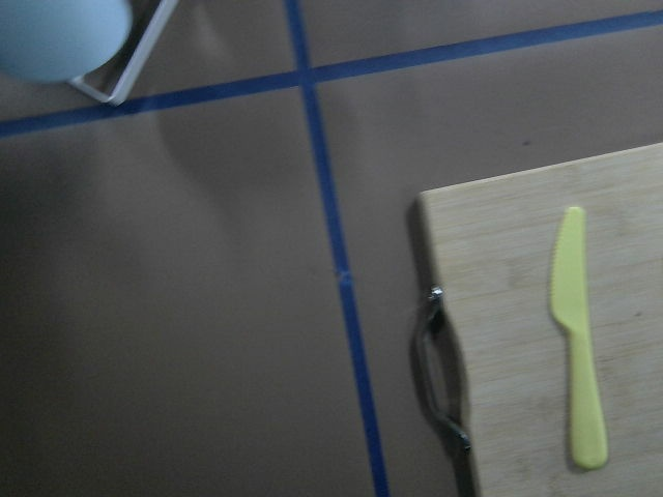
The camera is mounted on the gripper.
The spot at (439, 109) has a depth from the camera of 31.9 centimetres.
The depth of the spot at (148, 151) is 31.6 centimetres.
The distance from the camera to the spot at (640, 211) comes out to 31.3 centimetres.
The range from the camera to the spot at (382, 256) is 32.5 centimetres.
The camera sees the spot at (69, 189) at a depth of 31.6 centimetres.
The depth of the spot at (10, 156) is 31.3 centimetres.
From where the picture was taken, the spot at (543, 19) is about 31.6 centimetres away.
